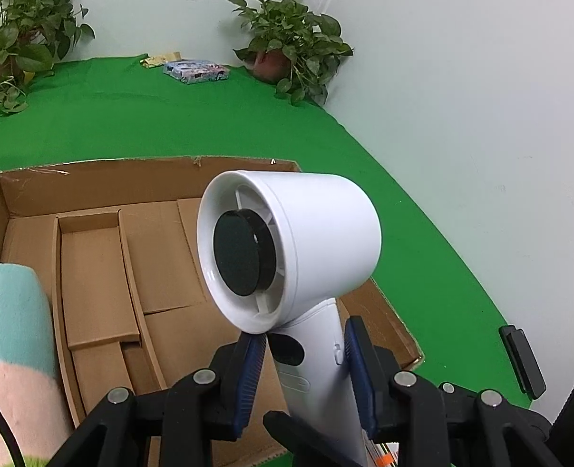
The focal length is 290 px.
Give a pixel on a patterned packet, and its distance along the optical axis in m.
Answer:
(195,71), 0.721 m

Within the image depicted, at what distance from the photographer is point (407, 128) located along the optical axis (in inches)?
27.26

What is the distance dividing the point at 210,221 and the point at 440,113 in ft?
2.29

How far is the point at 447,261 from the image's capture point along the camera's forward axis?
56.6 centimetres

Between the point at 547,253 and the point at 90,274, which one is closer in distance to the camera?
the point at 90,274

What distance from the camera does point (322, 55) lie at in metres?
0.80

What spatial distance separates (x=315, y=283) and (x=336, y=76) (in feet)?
3.23

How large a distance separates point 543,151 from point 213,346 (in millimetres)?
670

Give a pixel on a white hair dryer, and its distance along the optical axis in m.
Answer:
(293, 243), 0.081 m

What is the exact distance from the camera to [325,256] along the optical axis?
0.09 m

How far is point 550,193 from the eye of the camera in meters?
0.40

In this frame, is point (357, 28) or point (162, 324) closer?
point (162, 324)

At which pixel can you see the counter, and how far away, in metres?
(207,115), 0.619 metres

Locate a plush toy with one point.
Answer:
[10, 357]

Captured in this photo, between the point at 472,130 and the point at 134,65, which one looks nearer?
the point at 472,130

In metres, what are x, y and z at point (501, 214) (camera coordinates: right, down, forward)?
(0.464, -0.045, 0.508)

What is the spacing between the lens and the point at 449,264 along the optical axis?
1.837 ft

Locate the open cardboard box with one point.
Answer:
(121, 172)

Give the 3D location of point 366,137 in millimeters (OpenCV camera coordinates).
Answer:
(236, -289, 818)

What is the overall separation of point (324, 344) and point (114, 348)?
0.643 ft

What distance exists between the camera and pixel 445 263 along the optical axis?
1.832 ft

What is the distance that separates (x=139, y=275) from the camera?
0.29m
